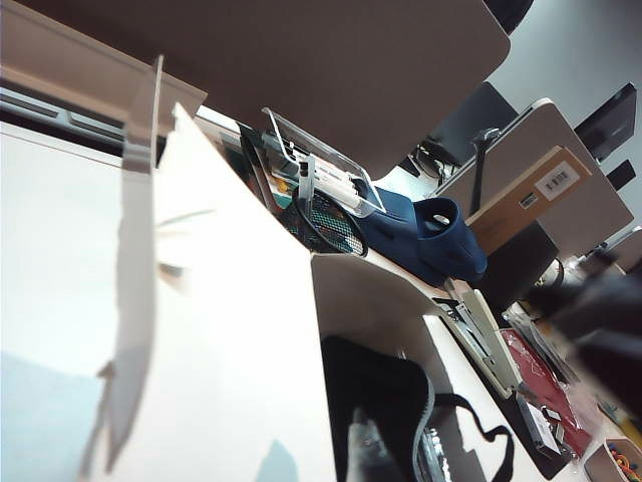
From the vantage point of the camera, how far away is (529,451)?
1.982 feet

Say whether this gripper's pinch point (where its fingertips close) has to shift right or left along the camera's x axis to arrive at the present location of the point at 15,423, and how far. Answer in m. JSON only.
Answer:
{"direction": "left", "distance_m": 0.151}

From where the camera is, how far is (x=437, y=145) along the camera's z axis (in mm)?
1435

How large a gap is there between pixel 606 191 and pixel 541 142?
0.544 m

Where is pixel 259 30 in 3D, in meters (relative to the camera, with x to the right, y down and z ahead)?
(-0.081, -0.245, 0.529)

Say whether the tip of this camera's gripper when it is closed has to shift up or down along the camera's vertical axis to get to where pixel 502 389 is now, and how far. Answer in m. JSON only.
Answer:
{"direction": "down", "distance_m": 0.172}

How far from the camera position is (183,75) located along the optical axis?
0.534m

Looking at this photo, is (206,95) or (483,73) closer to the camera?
(206,95)

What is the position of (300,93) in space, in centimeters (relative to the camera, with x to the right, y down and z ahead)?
(-4.0, -20.3, 62.5)

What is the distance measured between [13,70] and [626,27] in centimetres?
303.1

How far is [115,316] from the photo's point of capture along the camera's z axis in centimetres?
31.4

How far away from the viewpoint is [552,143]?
0.973 metres

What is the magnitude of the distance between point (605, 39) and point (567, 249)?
5.460 ft

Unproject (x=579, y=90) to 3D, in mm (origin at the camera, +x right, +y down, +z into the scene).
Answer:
(1452, -881, 2662)

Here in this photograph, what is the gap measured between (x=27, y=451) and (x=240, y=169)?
0.405 meters

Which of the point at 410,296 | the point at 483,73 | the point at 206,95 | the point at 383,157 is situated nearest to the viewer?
the point at 410,296

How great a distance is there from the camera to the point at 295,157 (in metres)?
0.542

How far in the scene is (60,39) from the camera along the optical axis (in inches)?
16.49

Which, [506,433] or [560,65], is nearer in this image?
[506,433]

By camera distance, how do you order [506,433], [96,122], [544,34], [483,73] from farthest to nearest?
[544,34] → [483,73] → [506,433] → [96,122]

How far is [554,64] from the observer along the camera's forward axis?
266.8 centimetres

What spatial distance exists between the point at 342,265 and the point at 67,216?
0.255 meters

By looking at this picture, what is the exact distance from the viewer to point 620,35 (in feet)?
8.290

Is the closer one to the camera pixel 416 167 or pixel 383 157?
pixel 383 157

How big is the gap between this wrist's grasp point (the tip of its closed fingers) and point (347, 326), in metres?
0.126

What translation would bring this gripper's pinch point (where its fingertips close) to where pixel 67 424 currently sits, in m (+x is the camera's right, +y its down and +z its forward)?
(-0.133, 0.061, 0.154)

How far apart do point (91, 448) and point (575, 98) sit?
304.6cm
